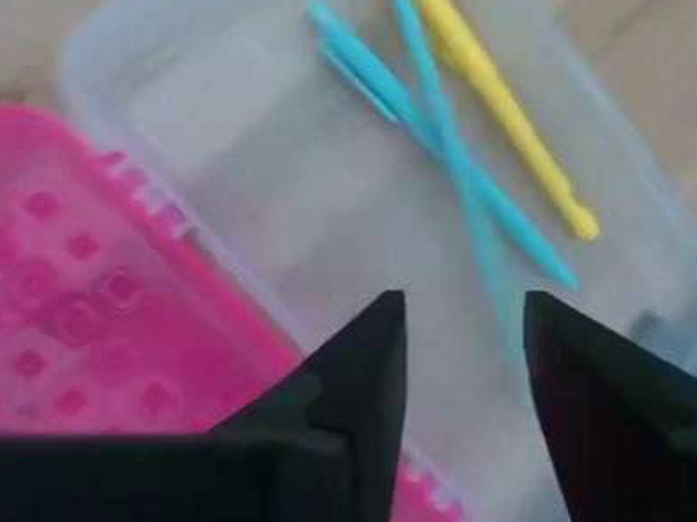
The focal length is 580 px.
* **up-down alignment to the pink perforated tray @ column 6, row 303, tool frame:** 23 millimetres down
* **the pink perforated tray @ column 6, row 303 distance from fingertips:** 138 millimetres
